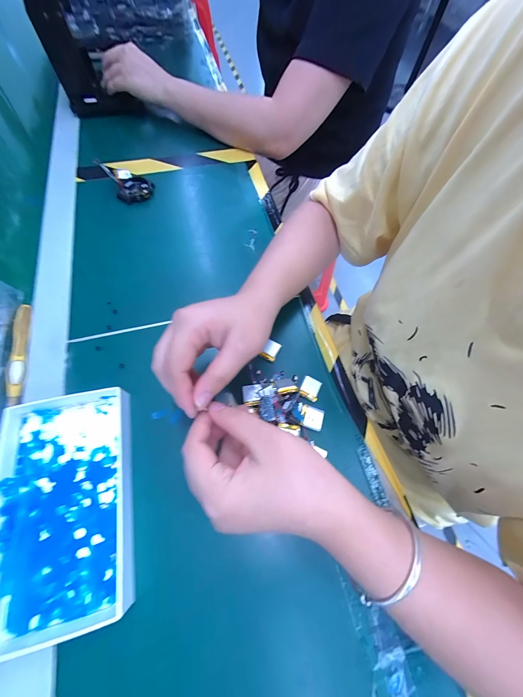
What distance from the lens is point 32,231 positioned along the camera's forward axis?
562 millimetres

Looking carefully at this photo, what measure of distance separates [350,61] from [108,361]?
0.56 metres

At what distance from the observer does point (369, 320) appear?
0.948 feet

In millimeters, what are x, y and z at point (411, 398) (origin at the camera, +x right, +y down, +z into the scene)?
(145, 48, 248)

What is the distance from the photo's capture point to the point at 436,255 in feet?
0.70

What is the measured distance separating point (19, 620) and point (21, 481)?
9.9 centimetres

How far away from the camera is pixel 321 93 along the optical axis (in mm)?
399

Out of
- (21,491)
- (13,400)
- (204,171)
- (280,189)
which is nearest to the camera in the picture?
(21,491)

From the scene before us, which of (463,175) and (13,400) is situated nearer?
(463,175)

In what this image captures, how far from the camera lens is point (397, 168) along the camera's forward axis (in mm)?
221

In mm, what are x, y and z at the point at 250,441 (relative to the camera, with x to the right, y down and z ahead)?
(-7, 63, 174)

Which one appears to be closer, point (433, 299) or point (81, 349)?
point (433, 299)

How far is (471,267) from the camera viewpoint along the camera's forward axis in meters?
0.19

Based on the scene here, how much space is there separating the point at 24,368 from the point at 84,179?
337 mm

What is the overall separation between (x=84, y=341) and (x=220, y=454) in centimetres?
21.8

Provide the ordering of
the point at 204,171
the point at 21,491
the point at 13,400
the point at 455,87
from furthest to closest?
the point at 204,171, the point at 13,400, the point at 21,491, the point at 455,87

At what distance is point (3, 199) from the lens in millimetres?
486

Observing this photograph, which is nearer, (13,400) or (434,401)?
(434,401)

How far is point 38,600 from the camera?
20.0cm

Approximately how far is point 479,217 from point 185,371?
240mm

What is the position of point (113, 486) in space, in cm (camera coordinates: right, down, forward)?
(-13.5, 12.5, 23.4)

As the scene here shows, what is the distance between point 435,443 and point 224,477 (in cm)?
19.1

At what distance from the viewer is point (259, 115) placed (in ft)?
1.36
